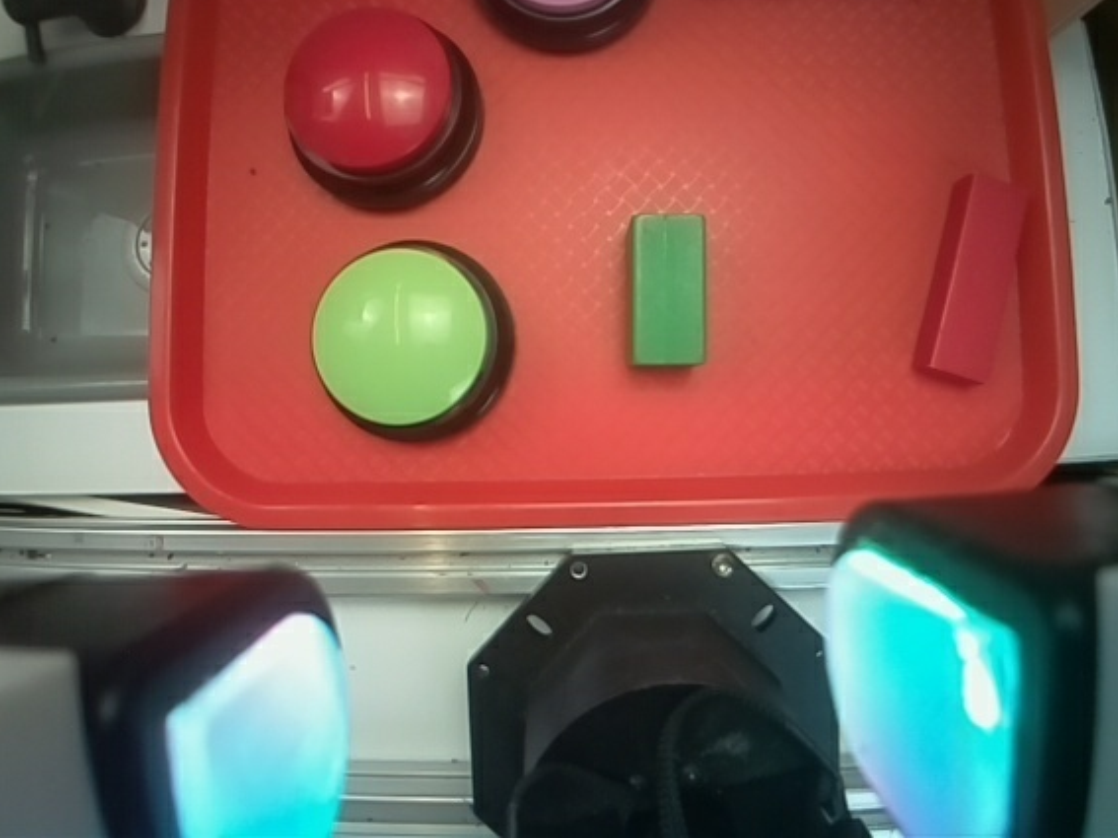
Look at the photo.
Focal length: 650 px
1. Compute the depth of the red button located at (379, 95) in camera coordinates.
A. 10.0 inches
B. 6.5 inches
A. 10.0 inches
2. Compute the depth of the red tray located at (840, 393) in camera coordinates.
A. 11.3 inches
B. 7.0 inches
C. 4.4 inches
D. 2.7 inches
A. 11.3 inches
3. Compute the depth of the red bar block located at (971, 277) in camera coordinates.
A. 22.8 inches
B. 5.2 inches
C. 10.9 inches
C. 10.9 inches
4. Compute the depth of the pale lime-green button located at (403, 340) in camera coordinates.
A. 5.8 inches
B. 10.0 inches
B. 10.0 inches
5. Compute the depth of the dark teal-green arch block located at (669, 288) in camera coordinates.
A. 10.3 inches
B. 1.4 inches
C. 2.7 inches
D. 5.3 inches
A. 10.3 inches
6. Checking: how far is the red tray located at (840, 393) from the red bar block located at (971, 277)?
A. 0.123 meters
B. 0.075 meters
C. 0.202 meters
B. 0.075 meters
